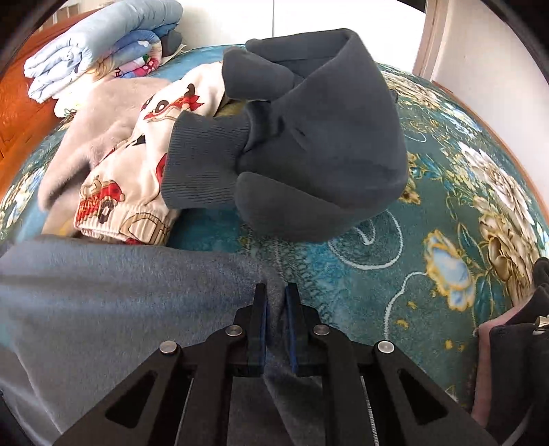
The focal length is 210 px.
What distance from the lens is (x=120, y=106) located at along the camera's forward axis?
250mm

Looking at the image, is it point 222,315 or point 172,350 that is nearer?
point 172,350

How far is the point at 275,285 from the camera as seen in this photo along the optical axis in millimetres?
125

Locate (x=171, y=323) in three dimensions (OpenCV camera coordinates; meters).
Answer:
(-0.068, 0.058, 0.119)

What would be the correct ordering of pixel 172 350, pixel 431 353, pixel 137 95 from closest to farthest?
pixel 172 350 → pixel 431 353 → pixel 137 95

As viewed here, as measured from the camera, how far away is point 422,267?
15.4cm

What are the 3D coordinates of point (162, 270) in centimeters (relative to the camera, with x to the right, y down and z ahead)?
(-7.8, 2.4, 13.2)

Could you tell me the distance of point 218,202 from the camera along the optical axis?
0.420 feet

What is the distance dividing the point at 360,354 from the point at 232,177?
0.119 meters

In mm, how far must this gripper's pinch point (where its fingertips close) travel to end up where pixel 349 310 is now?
57

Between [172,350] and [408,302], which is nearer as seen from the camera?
[172,350]

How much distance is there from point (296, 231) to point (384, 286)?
0.085 m

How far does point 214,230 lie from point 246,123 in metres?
0.088

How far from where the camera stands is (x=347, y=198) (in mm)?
123

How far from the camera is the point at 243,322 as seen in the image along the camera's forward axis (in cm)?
8.8

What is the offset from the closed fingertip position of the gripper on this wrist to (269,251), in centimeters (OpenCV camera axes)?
(-0.4, -2.4, 3.1)

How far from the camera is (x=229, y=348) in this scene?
0.071m

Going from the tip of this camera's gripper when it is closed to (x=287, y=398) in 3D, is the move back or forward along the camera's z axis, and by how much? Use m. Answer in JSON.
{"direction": "back", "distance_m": 0.035}

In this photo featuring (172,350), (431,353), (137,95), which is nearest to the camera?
(172,350)

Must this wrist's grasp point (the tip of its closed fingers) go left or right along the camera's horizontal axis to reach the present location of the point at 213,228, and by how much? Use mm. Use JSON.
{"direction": "left", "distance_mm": 51}

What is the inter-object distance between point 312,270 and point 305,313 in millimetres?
63

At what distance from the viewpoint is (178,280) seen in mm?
130

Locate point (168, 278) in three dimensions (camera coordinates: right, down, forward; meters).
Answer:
(-0.072, 0.029, 0.131)

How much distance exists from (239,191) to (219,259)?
0.153 ft

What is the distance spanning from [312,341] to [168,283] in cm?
10.3

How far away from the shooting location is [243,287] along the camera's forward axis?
0.427 feet

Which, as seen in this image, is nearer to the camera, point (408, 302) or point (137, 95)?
point (408, 302)
